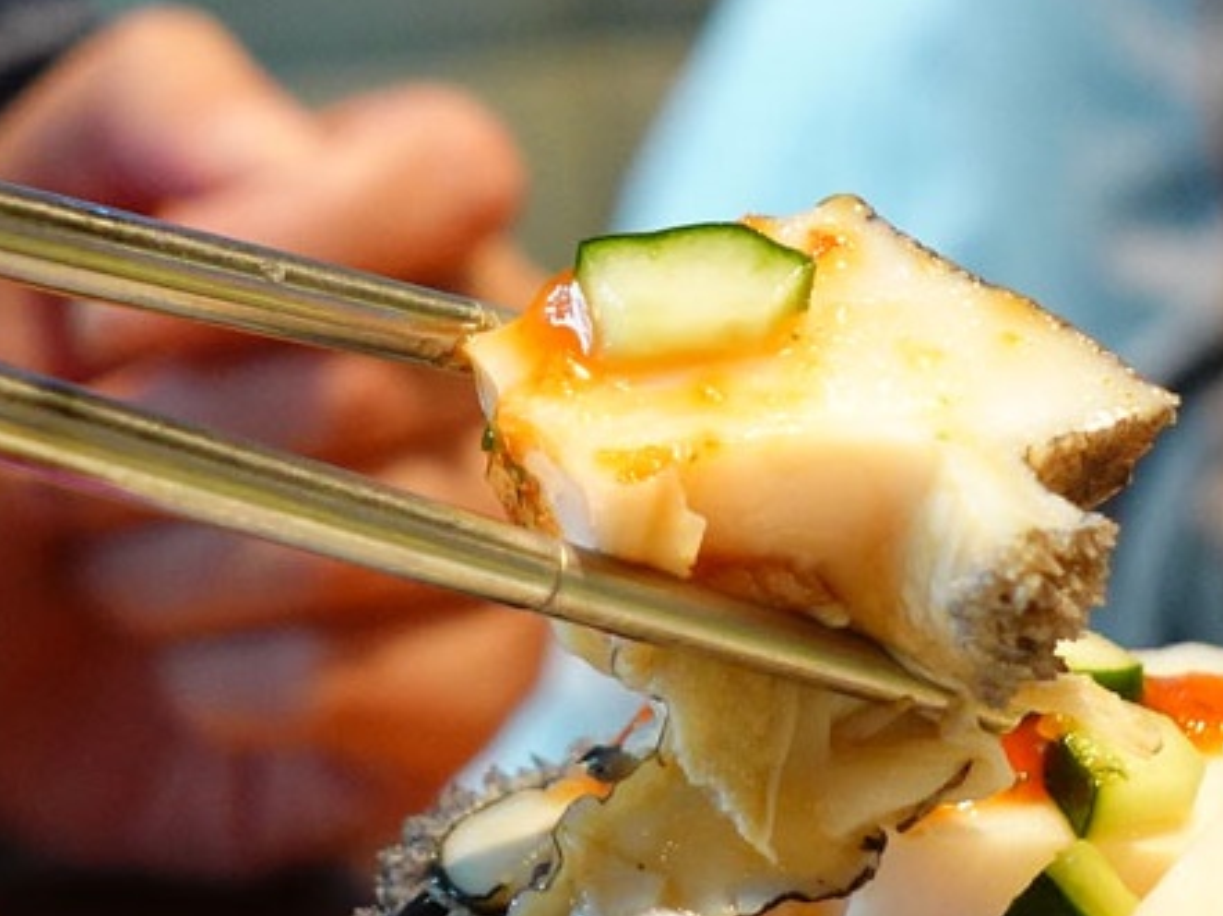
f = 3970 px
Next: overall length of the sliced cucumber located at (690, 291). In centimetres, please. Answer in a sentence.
The span of the sliced cucumber located at (690, 291) along its longest direction is 1.8 centimetres.

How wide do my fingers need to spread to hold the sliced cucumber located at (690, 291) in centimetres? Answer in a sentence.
The width of the sliced cucumber located at (690, 291) is 1.0 centimetres.

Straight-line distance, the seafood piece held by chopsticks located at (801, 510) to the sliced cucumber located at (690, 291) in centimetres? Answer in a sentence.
In the real scene, the seafood piece held by chopsticks located at (801, 510) and the sliced cucumber located at (690, 291) are separated by 2.0 centimetres, point to point.

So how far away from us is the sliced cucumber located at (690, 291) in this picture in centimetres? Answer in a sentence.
The sliced cucumber located at (690, 291) appears at a camera distance of 31.4 centimetres.

